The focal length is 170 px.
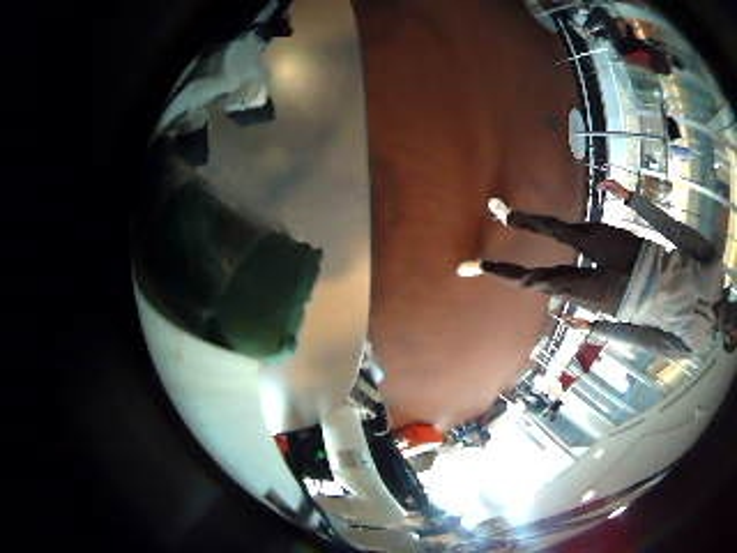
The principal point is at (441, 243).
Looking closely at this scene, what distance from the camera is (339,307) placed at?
12.3cm

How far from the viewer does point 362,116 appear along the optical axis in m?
0.090

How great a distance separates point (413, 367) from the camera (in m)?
1.325

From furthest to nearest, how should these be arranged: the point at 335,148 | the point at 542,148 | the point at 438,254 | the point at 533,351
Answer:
1. the point at 533,351
2. the point at 542,148
3. the point at 438,254
4. the point at 335,148

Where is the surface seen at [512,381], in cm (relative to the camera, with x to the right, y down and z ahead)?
(153.5, 301.8, 297.7)

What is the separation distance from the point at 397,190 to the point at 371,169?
16.0 cm

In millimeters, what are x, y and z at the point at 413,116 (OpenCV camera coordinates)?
(-145, -638, 738)

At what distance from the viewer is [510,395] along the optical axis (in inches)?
125.09

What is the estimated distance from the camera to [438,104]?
0.773 meters

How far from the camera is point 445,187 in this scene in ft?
3.120

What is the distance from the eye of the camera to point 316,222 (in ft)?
0.324

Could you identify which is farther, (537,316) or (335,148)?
(537,316)

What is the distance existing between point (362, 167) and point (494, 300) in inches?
63.59

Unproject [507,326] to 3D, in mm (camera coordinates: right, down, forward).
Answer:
(764, 963, 1827)

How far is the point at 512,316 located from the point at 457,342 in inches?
29.41

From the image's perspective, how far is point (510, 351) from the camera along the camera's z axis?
2.166 meters

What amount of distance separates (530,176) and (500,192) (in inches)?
14.65

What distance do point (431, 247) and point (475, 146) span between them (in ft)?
2.208

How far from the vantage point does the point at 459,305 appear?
131.6 centimetres

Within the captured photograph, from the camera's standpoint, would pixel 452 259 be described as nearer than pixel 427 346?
Yes

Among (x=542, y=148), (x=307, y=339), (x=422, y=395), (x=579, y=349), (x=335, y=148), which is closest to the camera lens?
(x=335, y=148)

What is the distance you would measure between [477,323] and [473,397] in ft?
6.481

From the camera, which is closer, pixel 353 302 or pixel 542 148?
pixel 353 302
